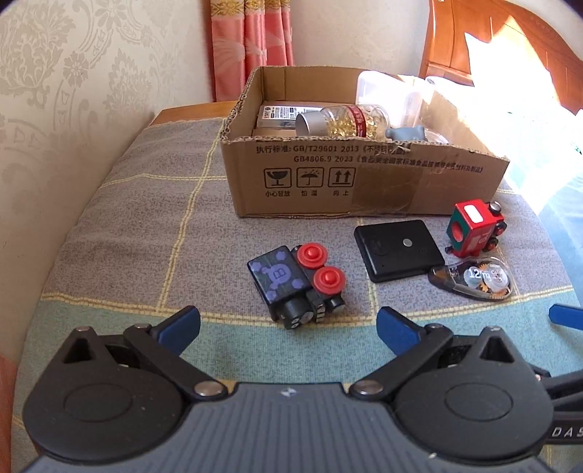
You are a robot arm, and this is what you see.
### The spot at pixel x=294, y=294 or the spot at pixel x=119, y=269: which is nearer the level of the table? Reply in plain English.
The spot at pixel x=119, y=269 is lower.

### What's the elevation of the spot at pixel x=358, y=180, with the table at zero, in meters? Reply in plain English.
Its height is 0.042 meters.

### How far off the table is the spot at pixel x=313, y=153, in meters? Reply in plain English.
Its height is 0.065 meters.

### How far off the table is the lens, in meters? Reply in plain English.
The camera is at 0.170 meters.

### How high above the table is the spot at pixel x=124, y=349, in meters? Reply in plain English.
Its height is 0.087 meters.

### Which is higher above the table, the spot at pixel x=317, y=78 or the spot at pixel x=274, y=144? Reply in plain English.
It's the spot at pixel x=274, y=144.

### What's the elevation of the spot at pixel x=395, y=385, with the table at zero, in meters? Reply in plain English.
Its height is 0.102 meters.

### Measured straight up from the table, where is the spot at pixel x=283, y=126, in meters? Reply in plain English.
Its height is 0.018 meters.

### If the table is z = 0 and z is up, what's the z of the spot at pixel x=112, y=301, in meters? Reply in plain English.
It's 0.000 meters up.

